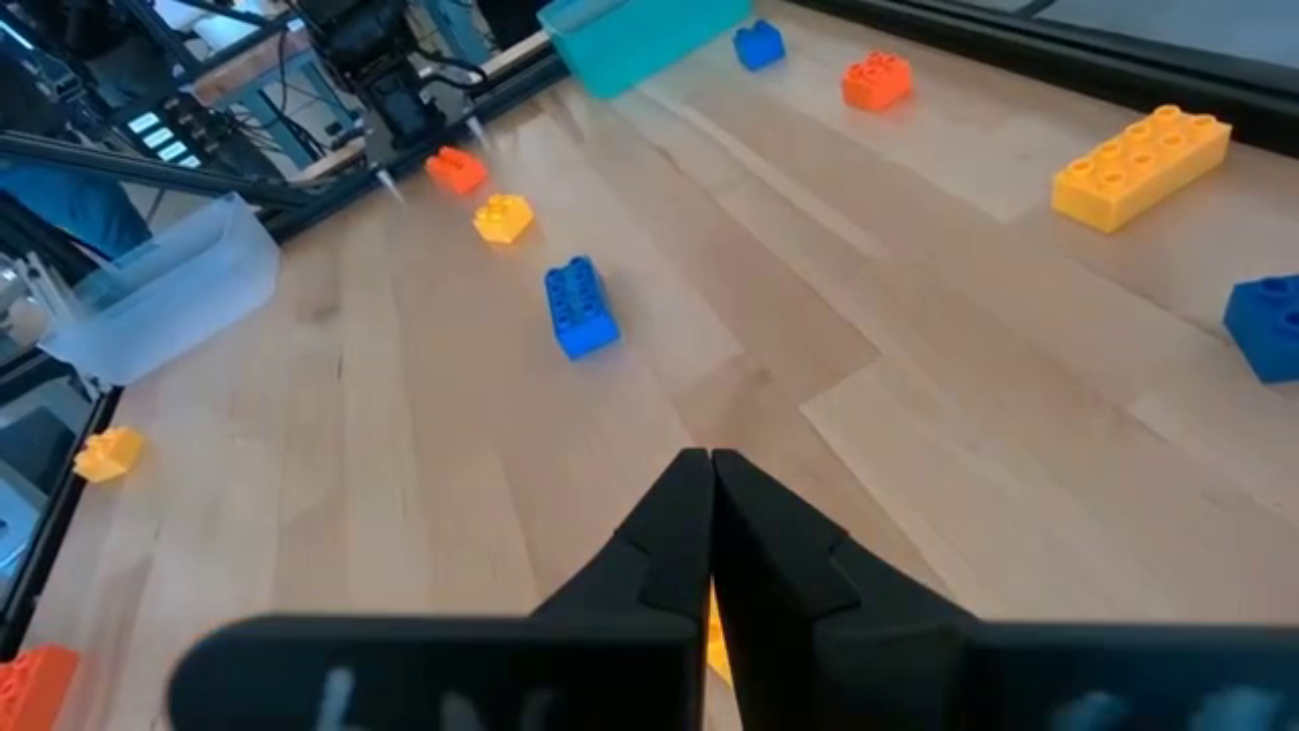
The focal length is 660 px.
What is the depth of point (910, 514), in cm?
25.4
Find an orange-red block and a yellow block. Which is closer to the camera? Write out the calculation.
Orange-red block: at (877, 80), depth ≈ 43.0 cm
Yellow block: at (1170, 149), depth ≈ 29.6 cm
Compare the depths: 29.6 < 43.0
Closer: yellow block
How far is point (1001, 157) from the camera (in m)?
0.365
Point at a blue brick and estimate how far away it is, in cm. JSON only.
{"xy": [760, 47], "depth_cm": 53.9}
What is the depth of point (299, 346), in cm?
52.9
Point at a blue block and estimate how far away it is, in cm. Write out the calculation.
Location: (1261, 317)
Endpoints: (1261, 281), (1261, 378)
Span in pixels = 378 - 281 = 97 px
True span ≈ 3.6 cm
Distance from the camera = focal length · true span / span in pixels = 660 · 3.6 / 97 = 24.5 cm
